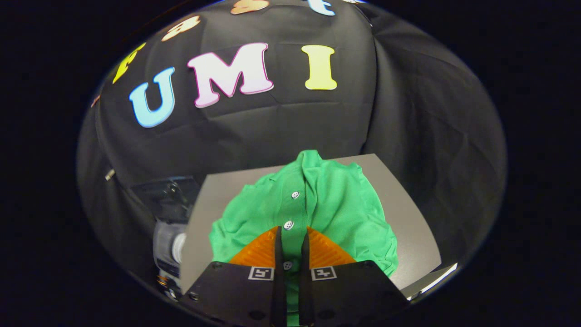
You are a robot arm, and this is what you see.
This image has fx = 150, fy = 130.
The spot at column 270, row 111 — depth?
24.1 inches
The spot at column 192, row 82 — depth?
16.0 inches
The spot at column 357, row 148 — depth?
33.7 inches
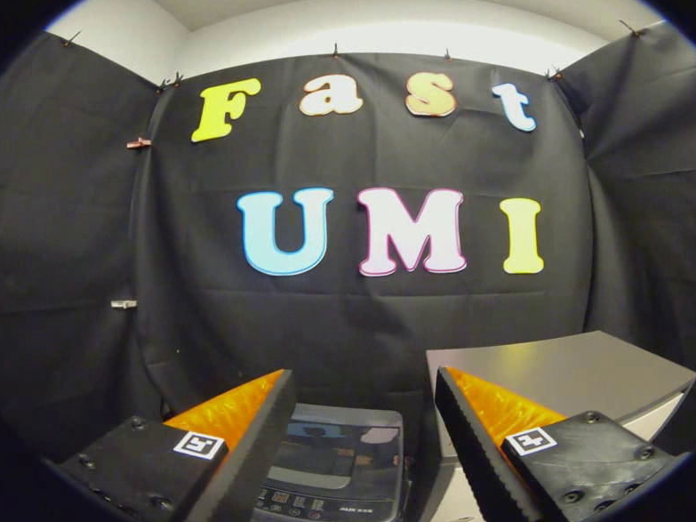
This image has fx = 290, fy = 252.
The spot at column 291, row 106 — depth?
36.6 inches
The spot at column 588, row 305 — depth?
31.9 inches
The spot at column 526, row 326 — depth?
34.0 inches
